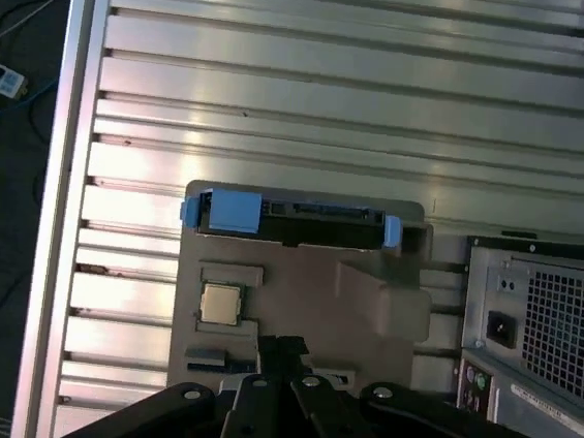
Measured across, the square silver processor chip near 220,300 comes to 3.4 centimeters.
